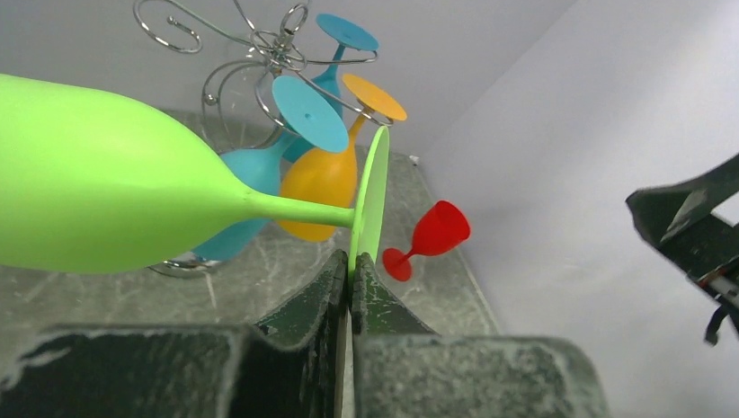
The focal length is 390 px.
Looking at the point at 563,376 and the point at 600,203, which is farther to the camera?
the point at 600,203

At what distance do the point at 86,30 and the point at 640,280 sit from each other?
3.215 ft

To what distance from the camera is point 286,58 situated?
366mm

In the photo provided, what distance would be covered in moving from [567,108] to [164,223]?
0.857m

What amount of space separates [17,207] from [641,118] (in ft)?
2.845

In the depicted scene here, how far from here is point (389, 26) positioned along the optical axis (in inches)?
27.68

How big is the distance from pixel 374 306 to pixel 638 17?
2.918 feet

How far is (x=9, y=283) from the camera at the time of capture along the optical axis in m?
0.405

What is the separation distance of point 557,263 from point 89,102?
854mm

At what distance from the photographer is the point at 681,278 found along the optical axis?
65.9 cm

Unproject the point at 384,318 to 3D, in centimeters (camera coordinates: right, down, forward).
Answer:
(0.3, 2.3, 8.2)

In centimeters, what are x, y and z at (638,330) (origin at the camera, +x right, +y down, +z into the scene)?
(49.4, 22.3, 70.4)

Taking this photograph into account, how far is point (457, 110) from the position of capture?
985mm

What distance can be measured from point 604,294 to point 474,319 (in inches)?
10.08

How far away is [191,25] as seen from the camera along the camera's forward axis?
58.0cm

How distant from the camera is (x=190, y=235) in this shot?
0.505 feet

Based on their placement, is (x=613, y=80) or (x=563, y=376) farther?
(x=613, y=80)

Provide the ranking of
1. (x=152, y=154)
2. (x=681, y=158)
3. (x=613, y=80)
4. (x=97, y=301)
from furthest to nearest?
(x=613, y=80)
(x=681, y=158)
(x=97, y=301)
(x=152, y=154)

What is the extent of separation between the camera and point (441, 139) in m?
1.058

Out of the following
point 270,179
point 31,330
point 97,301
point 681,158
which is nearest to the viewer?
point 270,179

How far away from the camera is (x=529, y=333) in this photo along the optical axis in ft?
2.810

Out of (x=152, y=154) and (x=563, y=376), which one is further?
(x=152, y=154)

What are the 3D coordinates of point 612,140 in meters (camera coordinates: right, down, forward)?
(0.471, -0.132, 0.746)
